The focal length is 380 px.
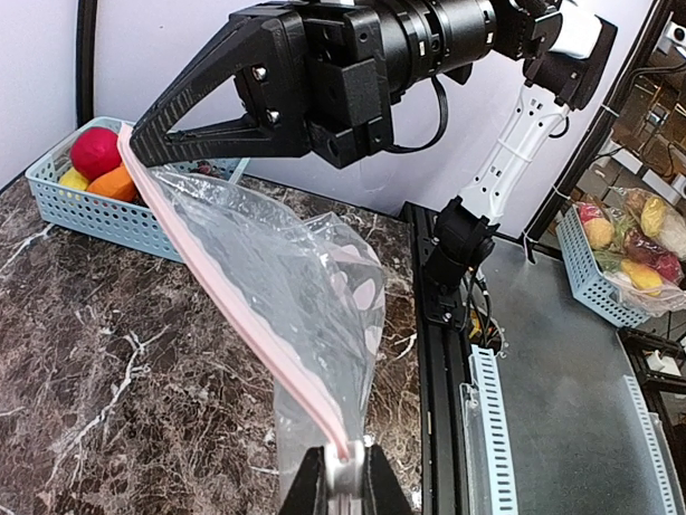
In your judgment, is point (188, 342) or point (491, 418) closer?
point (188, 342)

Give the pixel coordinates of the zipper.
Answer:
(235,291)

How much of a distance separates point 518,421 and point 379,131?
45.6cm

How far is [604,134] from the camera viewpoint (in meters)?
0.596

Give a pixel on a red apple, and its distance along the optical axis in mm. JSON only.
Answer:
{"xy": [95, 151], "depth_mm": 434}

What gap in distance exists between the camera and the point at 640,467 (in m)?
0.427

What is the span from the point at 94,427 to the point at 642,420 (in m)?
0.827

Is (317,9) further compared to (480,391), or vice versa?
(480,391)

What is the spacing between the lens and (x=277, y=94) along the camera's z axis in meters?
0.150

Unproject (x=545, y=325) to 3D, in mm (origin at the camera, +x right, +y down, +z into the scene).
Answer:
(364, 122, 615)

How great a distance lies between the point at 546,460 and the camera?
40.7 centimetres

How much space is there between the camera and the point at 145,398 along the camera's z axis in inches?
13.21

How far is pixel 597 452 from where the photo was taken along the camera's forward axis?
1.420 ft

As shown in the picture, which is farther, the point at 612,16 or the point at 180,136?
the point at 612,16

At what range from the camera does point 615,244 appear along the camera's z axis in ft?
2.262

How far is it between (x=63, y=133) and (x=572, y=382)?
1071 mm

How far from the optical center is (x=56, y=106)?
57.0cm

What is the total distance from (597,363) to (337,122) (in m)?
0.684

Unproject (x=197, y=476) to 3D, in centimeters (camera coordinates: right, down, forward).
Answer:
(-13.5, 20.3, 29.8)
